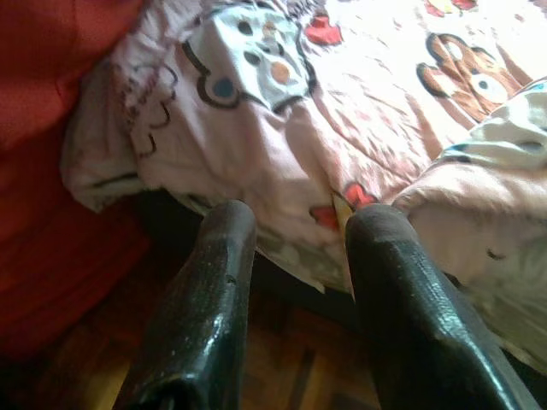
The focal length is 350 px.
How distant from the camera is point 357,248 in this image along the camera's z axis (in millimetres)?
88

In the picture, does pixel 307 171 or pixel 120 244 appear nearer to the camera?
pixel 307 171

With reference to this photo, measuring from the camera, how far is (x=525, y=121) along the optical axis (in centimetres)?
39.4

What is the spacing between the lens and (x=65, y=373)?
0.731m

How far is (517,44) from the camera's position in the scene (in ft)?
1.905

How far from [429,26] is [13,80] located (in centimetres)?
63.7

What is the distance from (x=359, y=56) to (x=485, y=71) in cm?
19.6

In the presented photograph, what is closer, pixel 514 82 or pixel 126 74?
pixel 126 74

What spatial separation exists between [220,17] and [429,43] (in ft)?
1.144

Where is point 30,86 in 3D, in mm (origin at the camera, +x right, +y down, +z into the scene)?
(-235, -114, 331)

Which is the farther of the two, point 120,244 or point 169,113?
point 120,244

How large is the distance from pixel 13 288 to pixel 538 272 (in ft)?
2.235

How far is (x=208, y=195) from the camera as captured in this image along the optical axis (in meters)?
0.448

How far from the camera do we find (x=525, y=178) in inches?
14.91

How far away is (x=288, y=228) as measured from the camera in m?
0.425

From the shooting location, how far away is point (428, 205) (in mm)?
369

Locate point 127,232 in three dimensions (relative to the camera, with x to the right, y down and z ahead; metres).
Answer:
(-0.312, 0.059, 0.735)

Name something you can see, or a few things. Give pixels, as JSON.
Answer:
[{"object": "dark wooden floor", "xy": [282, 376]}]
